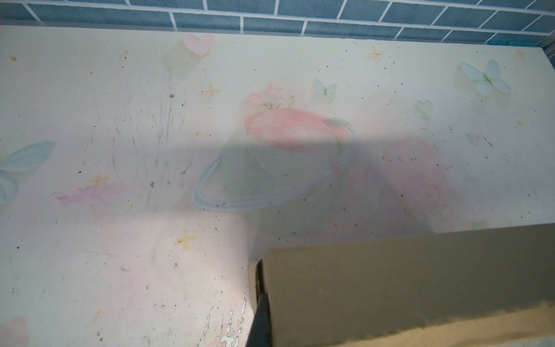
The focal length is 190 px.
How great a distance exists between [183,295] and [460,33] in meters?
0.743

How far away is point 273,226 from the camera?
0.273 m

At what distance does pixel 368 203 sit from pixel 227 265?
22.5cm

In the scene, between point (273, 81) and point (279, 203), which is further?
point (273, 81)

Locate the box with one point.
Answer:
(405,285)

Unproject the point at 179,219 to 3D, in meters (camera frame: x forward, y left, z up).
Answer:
(0.260, 0.121, -0.037)

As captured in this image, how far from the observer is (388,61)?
0.390 meters

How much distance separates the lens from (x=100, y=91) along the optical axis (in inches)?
11.58

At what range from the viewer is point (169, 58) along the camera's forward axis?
325 mm

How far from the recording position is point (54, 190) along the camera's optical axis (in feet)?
0.820

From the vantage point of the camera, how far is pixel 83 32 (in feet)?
1.041

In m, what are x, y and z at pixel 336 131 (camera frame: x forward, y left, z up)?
(0.330, -0.114, 0.092)

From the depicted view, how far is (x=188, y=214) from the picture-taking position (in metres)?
0.263

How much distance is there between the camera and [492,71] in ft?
1.385

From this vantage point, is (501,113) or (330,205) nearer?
(330,205)

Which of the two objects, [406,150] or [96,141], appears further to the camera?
[406,150]

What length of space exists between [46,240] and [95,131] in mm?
142

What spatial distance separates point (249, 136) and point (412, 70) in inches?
14.28
